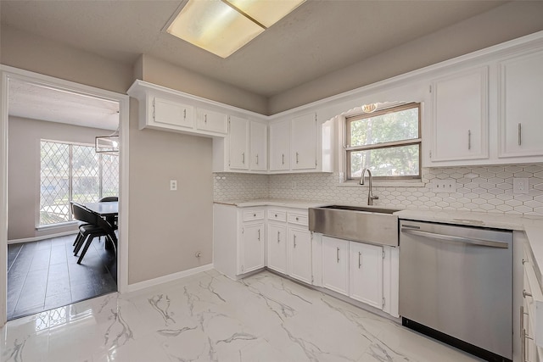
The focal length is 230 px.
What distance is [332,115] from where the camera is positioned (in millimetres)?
2723

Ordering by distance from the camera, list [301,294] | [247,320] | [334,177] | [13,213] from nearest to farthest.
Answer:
[247,320]
[301,294]
[334,177]
[13,213]

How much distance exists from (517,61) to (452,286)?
1.67 meters

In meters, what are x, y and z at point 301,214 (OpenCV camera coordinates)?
(0.35, 0.38, 2.65)

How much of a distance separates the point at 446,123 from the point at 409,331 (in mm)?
1734

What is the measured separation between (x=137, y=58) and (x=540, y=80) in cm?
350

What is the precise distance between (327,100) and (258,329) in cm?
243

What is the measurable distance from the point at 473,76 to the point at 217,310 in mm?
2936

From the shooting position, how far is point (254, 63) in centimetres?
265

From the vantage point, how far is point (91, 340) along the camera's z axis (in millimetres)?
1749

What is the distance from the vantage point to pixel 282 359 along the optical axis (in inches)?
61.4

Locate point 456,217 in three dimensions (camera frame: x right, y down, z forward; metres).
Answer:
(1.38, 0.27, 1.73)

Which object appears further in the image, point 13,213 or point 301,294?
point 13,213

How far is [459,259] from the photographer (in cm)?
162

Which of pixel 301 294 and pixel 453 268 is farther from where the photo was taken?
pixel 301 294

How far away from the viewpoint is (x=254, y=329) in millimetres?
1881

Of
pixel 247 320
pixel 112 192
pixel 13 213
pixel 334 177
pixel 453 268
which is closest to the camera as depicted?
pixel 453 268

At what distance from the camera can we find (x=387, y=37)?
7.19 ft

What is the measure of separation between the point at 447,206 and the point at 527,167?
599mm

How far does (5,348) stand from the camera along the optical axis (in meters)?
1.66

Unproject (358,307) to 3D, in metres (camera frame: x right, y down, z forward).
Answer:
(0.83, 1.21, 2.21)

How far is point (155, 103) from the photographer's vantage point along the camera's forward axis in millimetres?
2426

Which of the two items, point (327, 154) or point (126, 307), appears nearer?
point (126, 307)
